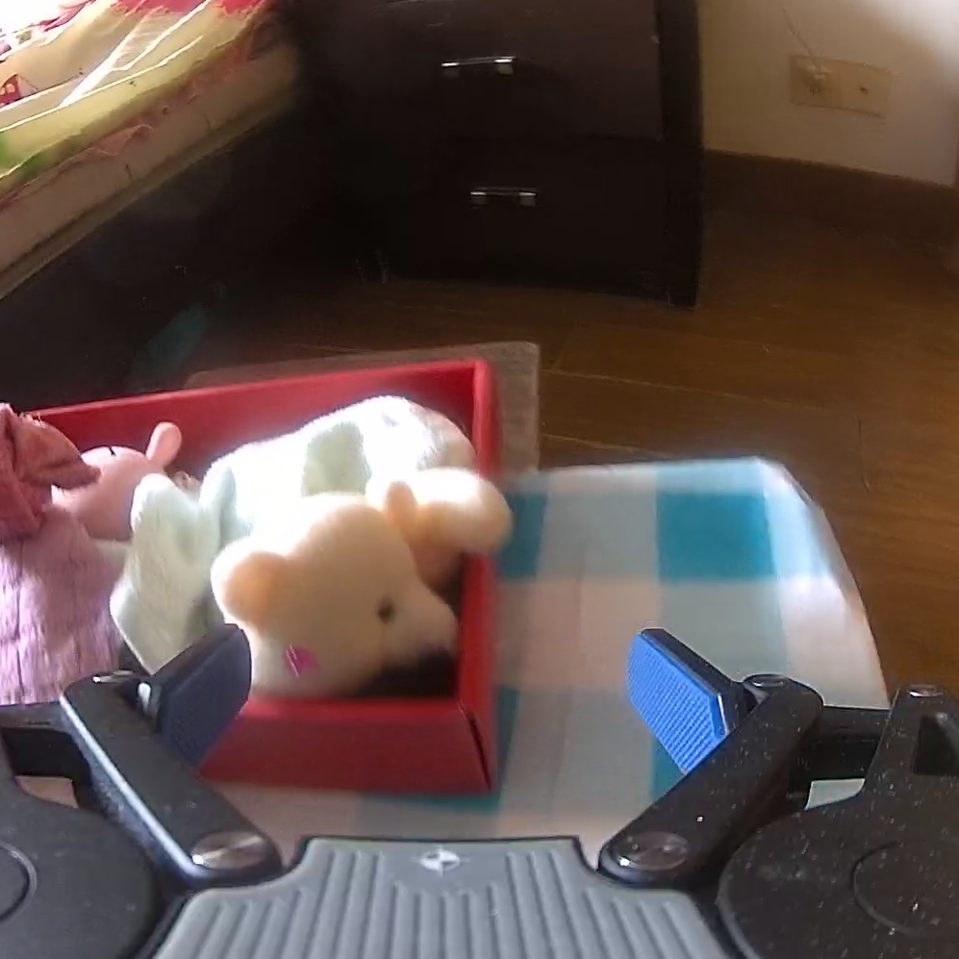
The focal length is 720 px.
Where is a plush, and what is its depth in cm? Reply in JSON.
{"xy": [323, 587], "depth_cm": 20.7}
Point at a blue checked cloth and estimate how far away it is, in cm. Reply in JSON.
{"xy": [719, 552], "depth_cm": 31.3}
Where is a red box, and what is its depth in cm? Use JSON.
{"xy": [328, 744], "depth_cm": 22.6}
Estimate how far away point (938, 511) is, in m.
0.62
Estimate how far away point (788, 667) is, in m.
0.26
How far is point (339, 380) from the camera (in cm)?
34.9
